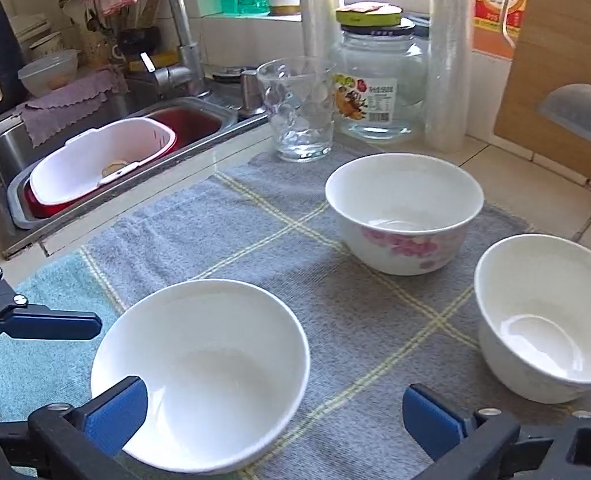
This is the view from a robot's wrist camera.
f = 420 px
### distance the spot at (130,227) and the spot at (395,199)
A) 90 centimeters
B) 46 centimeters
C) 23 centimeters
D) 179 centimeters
C) 23 centimeters

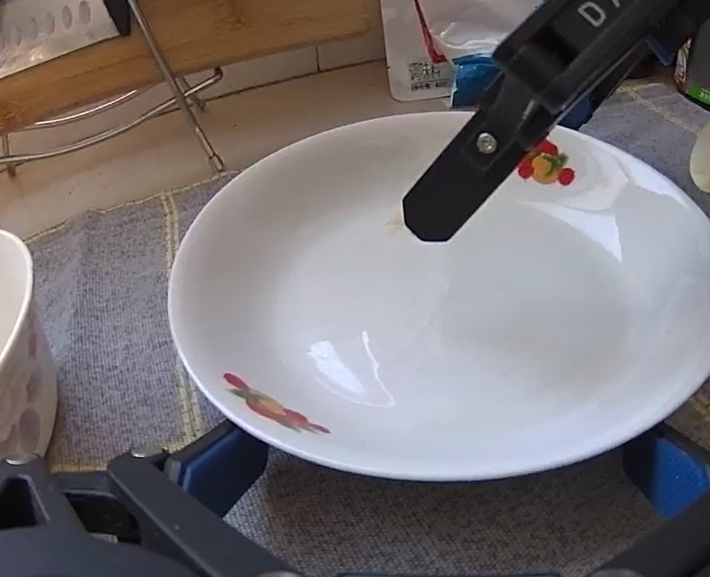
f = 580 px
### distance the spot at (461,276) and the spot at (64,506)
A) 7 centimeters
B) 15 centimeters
B) 15 centimeters

